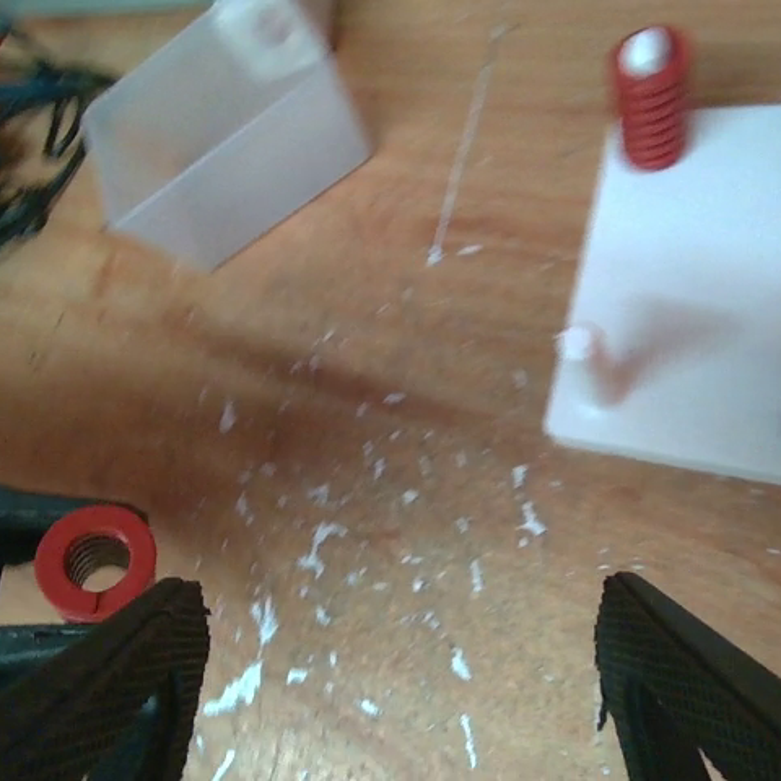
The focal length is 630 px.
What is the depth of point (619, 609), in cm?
8.9
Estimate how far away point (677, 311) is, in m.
0.255
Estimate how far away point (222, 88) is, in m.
0.398
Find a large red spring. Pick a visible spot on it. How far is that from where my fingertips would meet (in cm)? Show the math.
Where the fingertips would meet: pixel (402, 605), depth ≈ 9.6 cm
Large red spring: pixel (650, 57), depth ≈ 23.3 cm
Ahead = object depth - fingertip depth = 23.3 - 9.6 = 13.7 cm
Right of the fingertips ≈ 9.4 cm
Down from the fingertips ≈ -15.6 cm
Straight-line distance = √(ahead² + right² + down²) = √(13.7² + 9.4² + (-15.6)²) = 22.8 cm
